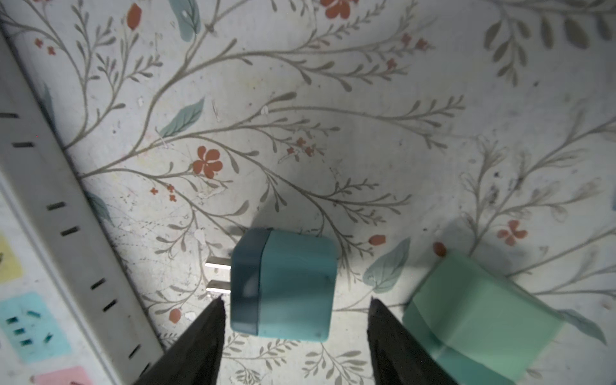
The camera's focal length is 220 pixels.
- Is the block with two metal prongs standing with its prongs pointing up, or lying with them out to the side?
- It is lying with its prongs pointing out to the side.
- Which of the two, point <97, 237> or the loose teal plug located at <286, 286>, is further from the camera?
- Point <97, 237>
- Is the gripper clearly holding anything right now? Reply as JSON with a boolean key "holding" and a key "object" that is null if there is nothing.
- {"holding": false, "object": null}
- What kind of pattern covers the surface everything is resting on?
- Leafy branches and small red flowers
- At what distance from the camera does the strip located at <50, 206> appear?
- 4 inches
